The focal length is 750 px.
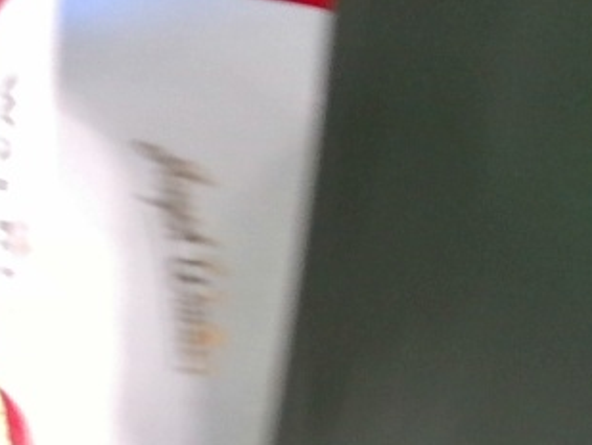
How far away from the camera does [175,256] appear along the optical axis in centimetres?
9.6

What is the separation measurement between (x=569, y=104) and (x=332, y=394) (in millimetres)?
106

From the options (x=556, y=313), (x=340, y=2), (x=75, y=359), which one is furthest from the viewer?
(x=556, y=313)

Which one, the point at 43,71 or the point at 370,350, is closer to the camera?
the point at 43,71

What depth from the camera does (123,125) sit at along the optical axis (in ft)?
0.310

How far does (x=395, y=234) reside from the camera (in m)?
0.207

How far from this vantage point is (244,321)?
0.101 metres

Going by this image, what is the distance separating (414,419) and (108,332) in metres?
0.141

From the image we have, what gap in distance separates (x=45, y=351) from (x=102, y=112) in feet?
0.104

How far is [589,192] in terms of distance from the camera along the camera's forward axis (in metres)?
0.231

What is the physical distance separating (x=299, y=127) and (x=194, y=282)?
2.6cm

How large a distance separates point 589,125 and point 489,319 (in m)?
0.062

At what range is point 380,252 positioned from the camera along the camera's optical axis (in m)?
0.205

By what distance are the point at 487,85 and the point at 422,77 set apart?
0.020 metres

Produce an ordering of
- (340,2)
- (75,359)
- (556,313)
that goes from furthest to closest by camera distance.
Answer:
(556,313)
(340,2)
(75,359)

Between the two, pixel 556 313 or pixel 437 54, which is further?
pixel 556 313

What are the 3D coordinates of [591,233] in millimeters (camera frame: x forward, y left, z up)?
(232, -86, -4)

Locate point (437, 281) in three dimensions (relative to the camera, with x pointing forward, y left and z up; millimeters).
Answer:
(213, -39, -17)

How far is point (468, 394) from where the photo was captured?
0.220 metres

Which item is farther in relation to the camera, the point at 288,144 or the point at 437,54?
the point at 437,54

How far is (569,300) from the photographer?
0.231m

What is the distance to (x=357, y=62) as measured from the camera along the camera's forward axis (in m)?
0.199

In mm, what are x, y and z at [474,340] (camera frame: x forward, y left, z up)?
(219, -50, -34)
